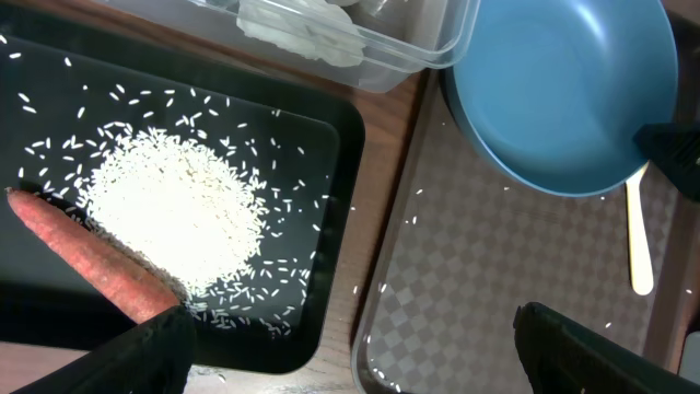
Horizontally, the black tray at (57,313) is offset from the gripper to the left.
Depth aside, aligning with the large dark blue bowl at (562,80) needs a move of 190 mm to the right and 27 mm up.
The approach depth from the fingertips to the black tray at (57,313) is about 104 mm.
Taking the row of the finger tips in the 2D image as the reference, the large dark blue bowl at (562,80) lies above it.
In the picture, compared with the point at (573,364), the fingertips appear higher.
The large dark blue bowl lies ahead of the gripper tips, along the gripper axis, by 264 mm.
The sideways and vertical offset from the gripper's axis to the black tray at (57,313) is 196 mm to the left and 99 mm down.
